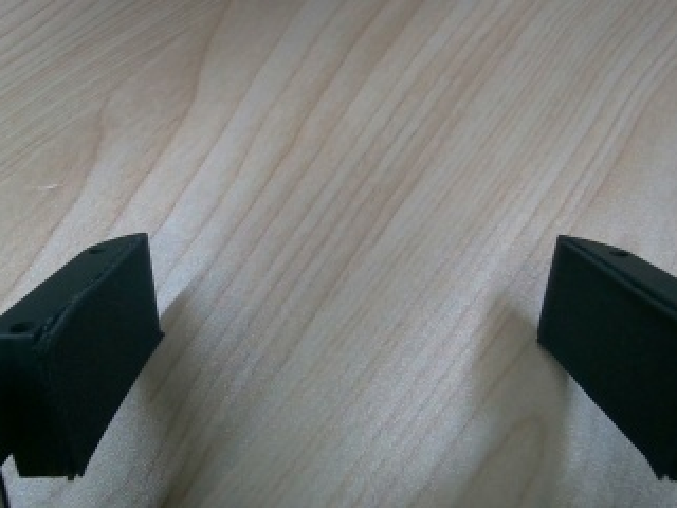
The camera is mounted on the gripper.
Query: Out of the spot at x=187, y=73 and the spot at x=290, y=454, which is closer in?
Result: spot at x=290, y=454
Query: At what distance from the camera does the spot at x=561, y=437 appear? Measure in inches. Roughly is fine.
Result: 4
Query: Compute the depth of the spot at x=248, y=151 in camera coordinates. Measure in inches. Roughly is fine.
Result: 5
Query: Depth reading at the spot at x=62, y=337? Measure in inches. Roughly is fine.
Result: 2
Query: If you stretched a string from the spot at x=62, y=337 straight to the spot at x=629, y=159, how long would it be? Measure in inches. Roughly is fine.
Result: 5
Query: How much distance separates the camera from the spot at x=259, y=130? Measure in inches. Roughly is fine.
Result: 5
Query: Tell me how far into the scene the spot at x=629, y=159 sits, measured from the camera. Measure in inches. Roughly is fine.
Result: 5
